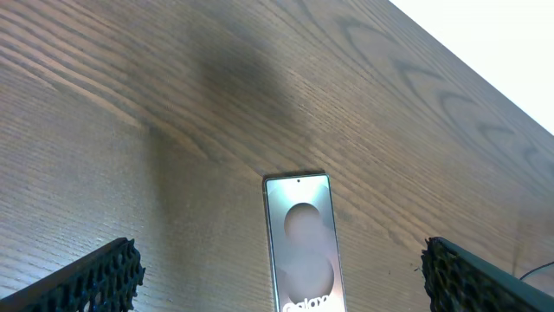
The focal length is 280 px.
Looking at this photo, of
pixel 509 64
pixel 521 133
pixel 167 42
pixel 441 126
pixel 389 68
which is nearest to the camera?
pixel 167 42

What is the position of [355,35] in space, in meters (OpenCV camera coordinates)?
(0.104, -0.167, 0.386)

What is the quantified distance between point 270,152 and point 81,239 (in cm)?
18.0

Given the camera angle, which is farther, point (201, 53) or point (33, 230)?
point (201, 53)

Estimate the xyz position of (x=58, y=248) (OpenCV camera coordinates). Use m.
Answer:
(-0.167, 0.069, 0.210)

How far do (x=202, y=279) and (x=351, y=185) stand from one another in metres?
0.193

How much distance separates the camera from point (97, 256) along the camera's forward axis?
0.078 m

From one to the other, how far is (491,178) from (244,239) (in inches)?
17.08

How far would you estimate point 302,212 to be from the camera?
29.1cm

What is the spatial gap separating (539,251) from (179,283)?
0.593 meters

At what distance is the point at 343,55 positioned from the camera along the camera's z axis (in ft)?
1.214

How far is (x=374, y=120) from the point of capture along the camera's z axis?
37.2cm

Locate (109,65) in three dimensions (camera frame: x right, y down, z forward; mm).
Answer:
(-151, -81, 248)

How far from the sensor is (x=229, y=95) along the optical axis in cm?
29.2

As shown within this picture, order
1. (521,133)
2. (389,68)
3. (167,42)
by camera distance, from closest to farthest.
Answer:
(167,42) → (389,68) → (521,133)

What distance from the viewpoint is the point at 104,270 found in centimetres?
8.2

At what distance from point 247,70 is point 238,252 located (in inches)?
7.41

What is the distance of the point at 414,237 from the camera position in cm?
36.5

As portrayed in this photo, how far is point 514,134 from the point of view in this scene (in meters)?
0.520

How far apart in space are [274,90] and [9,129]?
0.758ft

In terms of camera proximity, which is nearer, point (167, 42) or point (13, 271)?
point (13, 271)

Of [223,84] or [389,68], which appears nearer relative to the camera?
[223,84]

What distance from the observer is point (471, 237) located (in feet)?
1.357
